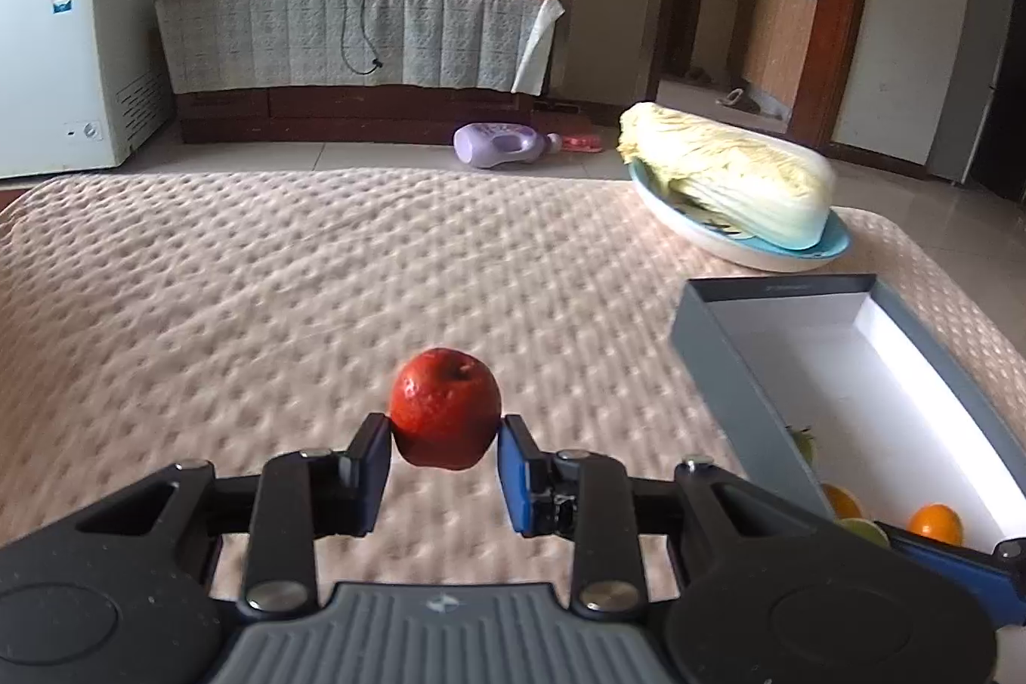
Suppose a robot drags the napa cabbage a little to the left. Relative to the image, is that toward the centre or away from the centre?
toward the centre

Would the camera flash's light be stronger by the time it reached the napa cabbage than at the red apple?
no

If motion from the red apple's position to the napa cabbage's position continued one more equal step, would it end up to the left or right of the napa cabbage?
right

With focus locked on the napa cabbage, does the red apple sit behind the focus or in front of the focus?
in front of the focus

